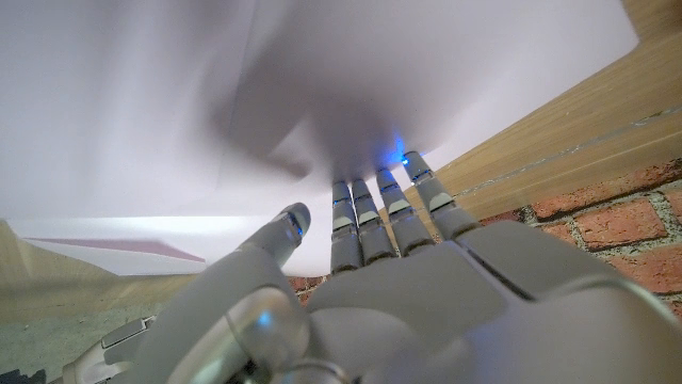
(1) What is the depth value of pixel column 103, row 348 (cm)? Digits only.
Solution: 31.5
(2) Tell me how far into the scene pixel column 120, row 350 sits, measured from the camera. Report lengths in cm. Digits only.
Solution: 31.6
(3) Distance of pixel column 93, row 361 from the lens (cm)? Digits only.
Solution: 30.3
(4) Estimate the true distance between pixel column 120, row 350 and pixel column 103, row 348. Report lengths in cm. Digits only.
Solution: 2.2
